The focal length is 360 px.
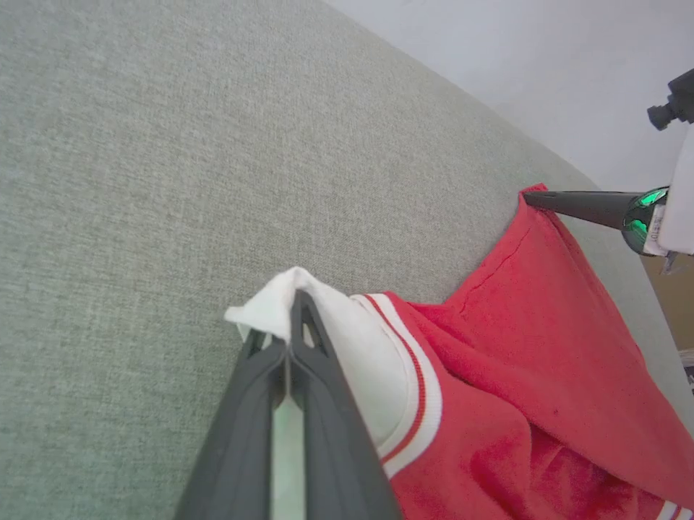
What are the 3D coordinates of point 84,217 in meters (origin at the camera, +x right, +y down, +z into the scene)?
(-0.090, -0.015, 0.111)

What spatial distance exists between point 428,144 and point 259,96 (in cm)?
12.4

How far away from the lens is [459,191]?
25.1cm

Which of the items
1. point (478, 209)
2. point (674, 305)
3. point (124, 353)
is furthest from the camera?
point (674, 305)

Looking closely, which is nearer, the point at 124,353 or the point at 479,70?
the point at 124,353

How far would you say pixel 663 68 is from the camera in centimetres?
54.0

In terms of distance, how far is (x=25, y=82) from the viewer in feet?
0.374

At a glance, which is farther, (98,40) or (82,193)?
(98,40)

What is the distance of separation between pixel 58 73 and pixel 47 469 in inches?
5.54

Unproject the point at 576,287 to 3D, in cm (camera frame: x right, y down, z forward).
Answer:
(18.9, 2.2, 31.9)

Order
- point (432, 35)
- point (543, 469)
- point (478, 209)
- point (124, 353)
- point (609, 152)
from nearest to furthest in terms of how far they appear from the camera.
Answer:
1. point (124, 353)
2. point (543, 469)
3. point (478, 209)
4. point (432, 35)
5. point (609, 152)

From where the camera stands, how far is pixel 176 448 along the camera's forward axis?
109mm

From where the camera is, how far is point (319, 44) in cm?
23.4

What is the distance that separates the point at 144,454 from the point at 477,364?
156 mm

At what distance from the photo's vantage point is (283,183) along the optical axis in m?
0.166

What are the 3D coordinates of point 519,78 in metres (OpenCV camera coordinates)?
(0.255, -0.271, 0.550)

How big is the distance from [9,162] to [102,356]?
0.073 m

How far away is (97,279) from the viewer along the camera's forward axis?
10.8cm

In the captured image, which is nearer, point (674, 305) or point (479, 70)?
point (479, 70)

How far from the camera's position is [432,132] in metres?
0.263

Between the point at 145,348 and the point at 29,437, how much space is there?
0.125 ft

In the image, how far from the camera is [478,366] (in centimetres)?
19.2

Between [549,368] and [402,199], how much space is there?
14.9 cm
